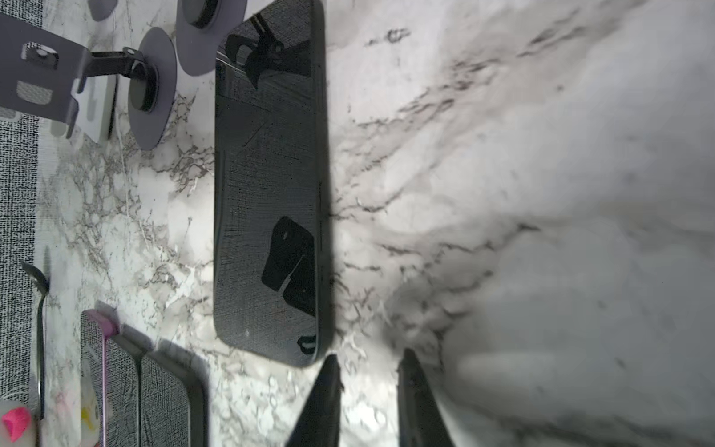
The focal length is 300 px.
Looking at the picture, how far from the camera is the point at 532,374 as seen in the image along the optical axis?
82mm

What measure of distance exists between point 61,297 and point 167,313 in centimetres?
29.5

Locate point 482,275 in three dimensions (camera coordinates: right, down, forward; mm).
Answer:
(37, 14, 88)

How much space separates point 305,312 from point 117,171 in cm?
25.0

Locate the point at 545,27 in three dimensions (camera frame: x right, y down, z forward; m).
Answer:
(0.050, -0.049, 0.076)

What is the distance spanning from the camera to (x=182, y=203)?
19.6cm

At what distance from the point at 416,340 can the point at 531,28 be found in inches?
3.67

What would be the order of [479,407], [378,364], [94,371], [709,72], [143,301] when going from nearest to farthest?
1. [709,72]
2. [479,407]
3. [378,364]
4. [143,301]
5. [94,371]

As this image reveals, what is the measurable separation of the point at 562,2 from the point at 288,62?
100 mm

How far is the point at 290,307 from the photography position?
0.425 ft

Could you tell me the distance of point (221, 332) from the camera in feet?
0.532

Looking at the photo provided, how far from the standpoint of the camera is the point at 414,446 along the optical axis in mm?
73

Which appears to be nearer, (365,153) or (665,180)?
(665,180)

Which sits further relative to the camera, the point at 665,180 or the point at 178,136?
the point at 178,136

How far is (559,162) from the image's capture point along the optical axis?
7.6cm

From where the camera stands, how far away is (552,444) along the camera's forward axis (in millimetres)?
80

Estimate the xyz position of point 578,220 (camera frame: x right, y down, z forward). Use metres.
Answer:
(0.055, -0.001, 0.074)

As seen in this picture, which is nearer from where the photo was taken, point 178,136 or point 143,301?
point 178,136

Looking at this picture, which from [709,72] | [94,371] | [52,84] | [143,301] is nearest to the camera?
[709,72]

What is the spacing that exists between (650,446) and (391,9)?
134mm

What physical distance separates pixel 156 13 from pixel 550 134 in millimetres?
277

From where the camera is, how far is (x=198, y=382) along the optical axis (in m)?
0.180

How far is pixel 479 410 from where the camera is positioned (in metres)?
0.091
